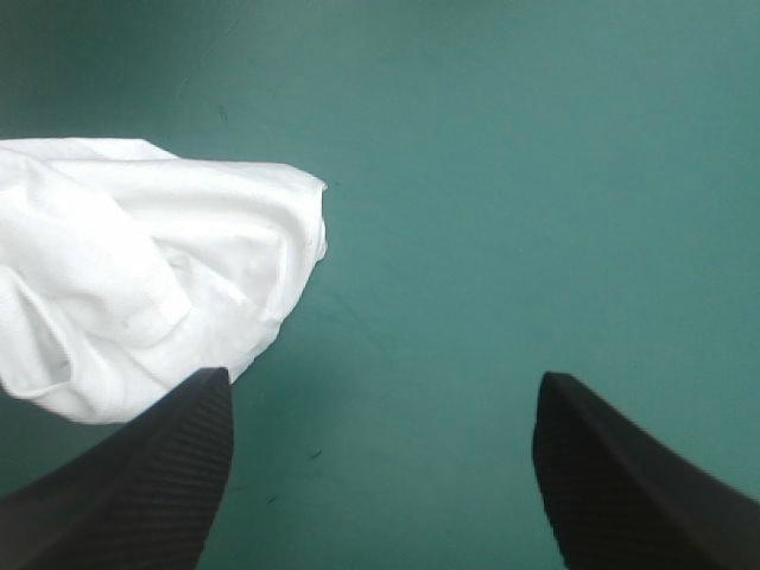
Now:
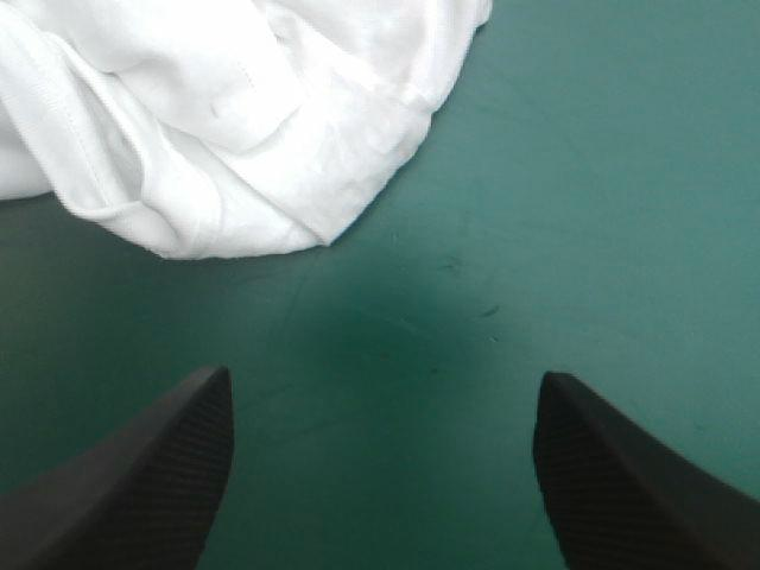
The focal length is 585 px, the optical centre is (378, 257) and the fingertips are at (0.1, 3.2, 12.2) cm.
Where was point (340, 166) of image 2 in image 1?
[214, 358]
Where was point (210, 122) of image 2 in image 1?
[123, 332]
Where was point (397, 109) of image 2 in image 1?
[255, 326]
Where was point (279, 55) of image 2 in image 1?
[174, 279]
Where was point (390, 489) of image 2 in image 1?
out of view
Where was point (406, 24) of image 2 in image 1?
[265, 268]
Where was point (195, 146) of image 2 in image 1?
[110, 347]
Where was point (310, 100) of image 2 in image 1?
[196, 309]
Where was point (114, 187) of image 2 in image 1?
[43, 374]
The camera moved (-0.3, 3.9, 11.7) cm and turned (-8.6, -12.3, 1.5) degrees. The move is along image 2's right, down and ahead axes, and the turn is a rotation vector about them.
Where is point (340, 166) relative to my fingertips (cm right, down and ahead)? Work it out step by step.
Match in image 1: (214, 358)
Lens distortion: small
Without the rotation = (214, 358) rotated by (8.6, 12.3, -1.5) degrees = (347, 269)
Shift in y = 269 − 166 = 103 px
Pixels from centre = 269 − 257 = 12 px
Depth = (focal length × move down − pixels from centre × move ahead) ÷ shift = (585 × 3.9 − 12 × 11.7) ÷ 103 = (2281.5 − 140.4) ÷ 103 = 2141.1 ÷ 103 = 20.8 cm
Right of the camera = (x − centre x) × depth ÷ focal length = (340 − 378) × 20.8 ÷ 585 = -1.4 cm
Down from the camera = (y − centre y) × depth ÷ focal length = (166 − 257) × 20.8 ÷ 585 = -3.2 cm
From the fingertips = (right, down, depth) − fingertips = (-1.4, -3.2, 20.8) − (0.1, 3.2, 12.2) = (-1.5, -6.4, 8.6) cm
Between the fingers? no
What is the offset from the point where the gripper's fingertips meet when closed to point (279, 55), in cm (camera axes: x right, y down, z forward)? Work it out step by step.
Match in image 1: (174, 279)
Lens distortion: small
Without the rotation = (174, 279) rotated by (8.6, 12.3, -1.5) degrees = (306, 195)
Shift in y = 195 − 55 = 140 px
Pixels from centre = 195 − 257 = -62 px
Depth = (focal length × move down − pixels from centre × move ahead) ÷ shift = (585 × 3.9 − (-62) × 11.7) ÷ 140 = (2281.5 − (-725.4)) ÷ 140 = 3006.9 ÷ 140 = 21.5 cm
Right of the camera = (x − centre x) × depth ÷ focal length = (279 − 378) × 21.5 ÷ 585 = -3.6 cm
Down from the camera = (y − centre y) × depth ÷ focal length = (55 − 257) × 21.5 ÷ 585 = -7.4 cm
From the fingertips = (right, down, depth) − fingertips = (-3.6, -7.4, 21.5) − (0.1, 3.2, 12.2) = (-3.7, -10.6, 9.3) cm
Between the fingers? no
